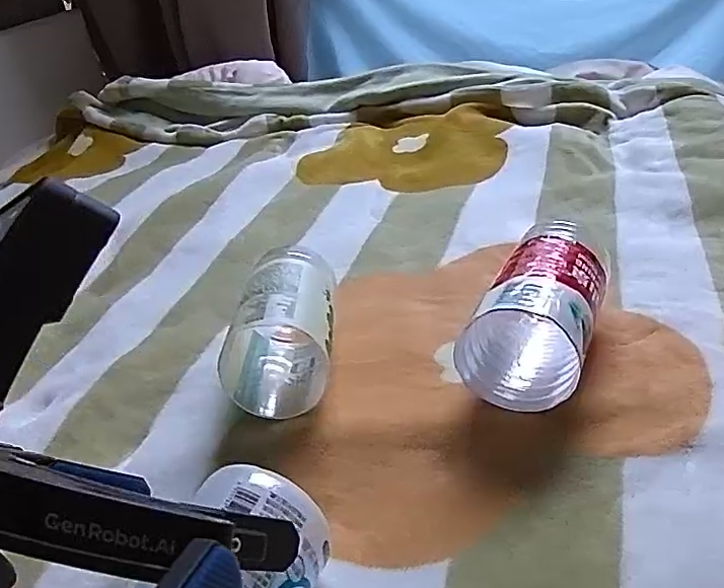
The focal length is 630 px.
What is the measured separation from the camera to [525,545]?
241 mm

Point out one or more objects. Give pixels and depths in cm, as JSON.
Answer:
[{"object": "white cup", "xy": [268, 586], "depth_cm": 20.6}]

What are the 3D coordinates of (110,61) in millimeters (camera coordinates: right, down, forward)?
(-583, -523, 1251)

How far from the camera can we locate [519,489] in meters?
0.27

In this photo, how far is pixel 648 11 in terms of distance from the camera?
1.06 metres

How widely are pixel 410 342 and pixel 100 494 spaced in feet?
0.89

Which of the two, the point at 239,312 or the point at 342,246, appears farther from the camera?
the point at 342,246

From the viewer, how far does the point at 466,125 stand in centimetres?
72.5

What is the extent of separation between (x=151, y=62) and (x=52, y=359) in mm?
981

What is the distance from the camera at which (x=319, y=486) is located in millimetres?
306

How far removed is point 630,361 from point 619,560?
0.474 ft

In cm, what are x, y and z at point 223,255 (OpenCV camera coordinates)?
(-13.0, -3.7, 57.5)

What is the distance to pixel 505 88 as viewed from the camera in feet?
2.42

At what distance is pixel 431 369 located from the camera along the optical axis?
37.1cm

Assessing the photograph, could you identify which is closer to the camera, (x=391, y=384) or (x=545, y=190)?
(x=391, y=384)

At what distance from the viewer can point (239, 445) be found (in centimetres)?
33.8

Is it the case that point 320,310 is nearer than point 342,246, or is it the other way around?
point 320,310

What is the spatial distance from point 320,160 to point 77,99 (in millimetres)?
518
